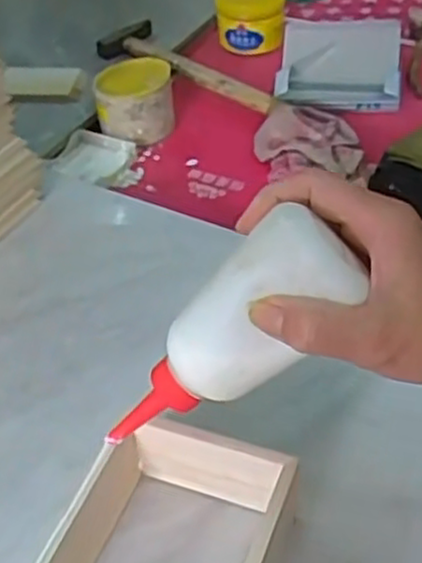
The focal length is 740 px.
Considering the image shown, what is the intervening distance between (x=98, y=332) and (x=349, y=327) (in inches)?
9.87

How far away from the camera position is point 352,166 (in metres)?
0.652

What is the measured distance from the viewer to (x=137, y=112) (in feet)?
2.325

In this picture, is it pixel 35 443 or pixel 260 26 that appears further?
pixel 260 26

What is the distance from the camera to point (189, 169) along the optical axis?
0.709 metres

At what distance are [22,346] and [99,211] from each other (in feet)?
0.522

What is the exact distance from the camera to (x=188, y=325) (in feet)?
1.171

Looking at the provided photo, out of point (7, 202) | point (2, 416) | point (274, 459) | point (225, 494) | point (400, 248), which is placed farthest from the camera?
point (7, 202)

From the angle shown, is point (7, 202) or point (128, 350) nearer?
point (128, 350)

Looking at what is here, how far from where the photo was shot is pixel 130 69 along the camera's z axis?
2.372 feet

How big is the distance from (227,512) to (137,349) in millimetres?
142

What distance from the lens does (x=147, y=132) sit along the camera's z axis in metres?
0.723

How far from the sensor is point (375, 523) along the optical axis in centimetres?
41.8

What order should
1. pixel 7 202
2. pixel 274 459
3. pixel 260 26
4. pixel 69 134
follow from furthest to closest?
pixel 260 26 > pixel 69 134 > pixel 7 202 > pixel 274 459

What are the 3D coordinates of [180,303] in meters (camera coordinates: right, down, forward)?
(-0.023, 0.016, 0.549)

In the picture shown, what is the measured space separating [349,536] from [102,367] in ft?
0.656

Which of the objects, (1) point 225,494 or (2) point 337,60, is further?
(2) point 337,60

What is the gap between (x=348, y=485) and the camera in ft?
1.422

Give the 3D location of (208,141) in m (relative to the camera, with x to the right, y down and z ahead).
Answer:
(-0.003, -0.140, 0.735)

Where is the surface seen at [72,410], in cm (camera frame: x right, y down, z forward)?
(-9.3, 8.6, 48.8)

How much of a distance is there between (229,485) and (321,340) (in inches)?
5.36

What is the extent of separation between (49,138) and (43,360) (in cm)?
29.9

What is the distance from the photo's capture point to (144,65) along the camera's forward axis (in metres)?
0.728
